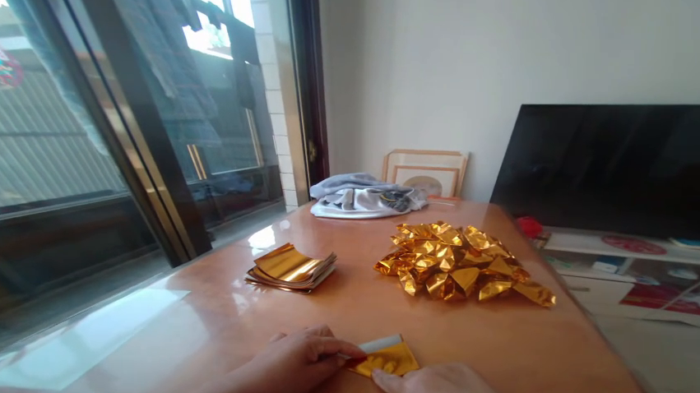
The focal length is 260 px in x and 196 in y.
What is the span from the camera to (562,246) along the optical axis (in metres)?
1.130

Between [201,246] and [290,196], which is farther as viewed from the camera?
[290,196]

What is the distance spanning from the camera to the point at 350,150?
1672 millimetres

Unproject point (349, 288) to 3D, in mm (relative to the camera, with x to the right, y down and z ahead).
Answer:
(-2, 237, 477)

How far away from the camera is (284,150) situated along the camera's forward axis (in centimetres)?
164.0

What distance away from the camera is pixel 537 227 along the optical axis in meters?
1.266

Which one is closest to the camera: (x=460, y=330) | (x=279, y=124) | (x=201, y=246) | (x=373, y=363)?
(x=373, y=363)

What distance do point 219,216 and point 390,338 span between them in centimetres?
298.1

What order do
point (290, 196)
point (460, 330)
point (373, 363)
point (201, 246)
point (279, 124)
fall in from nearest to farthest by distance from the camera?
point (373, 363) → point (460, 330) → point (201, 246) → point (279, 124) → point (290, 196)

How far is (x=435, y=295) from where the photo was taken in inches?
16.88

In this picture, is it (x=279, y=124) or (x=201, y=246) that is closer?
(x=201, y=246)

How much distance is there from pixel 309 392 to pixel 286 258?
350 mm

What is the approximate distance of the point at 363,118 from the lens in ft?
5.451

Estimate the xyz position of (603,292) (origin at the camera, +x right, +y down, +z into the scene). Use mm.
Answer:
(1342, 656, 1177)

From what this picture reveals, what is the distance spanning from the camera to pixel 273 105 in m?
1.526

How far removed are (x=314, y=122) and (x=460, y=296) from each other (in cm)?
132.0

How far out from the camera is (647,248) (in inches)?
46.04

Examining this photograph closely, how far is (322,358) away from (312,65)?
153.4 centimetres

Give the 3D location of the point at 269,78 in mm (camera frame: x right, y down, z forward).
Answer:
(-367, -713, 1459)

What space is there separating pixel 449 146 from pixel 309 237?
121.6 cm

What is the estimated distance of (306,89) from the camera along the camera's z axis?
139.8cm

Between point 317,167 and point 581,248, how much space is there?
1463 millimetres
